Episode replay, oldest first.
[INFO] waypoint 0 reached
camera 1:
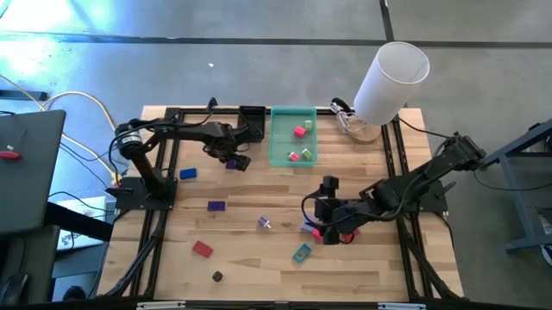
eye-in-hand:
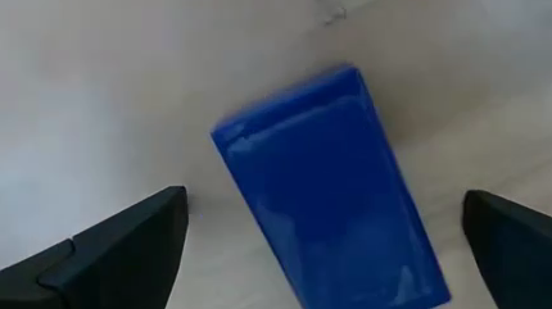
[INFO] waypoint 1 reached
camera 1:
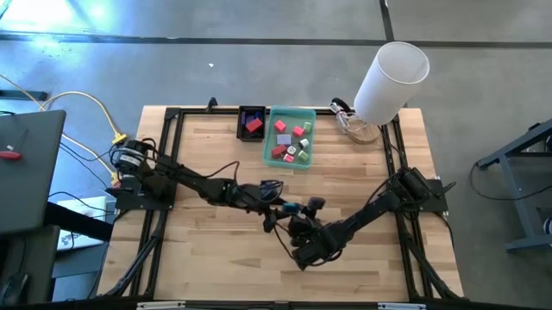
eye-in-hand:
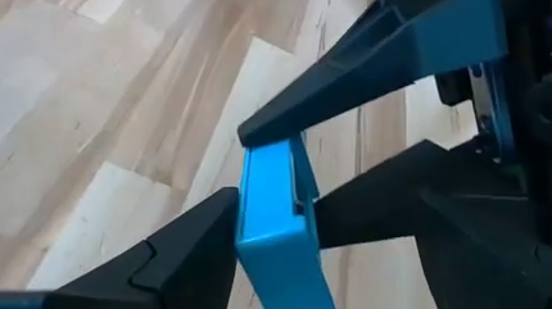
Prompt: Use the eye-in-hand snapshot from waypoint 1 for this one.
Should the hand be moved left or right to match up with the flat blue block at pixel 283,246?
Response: left

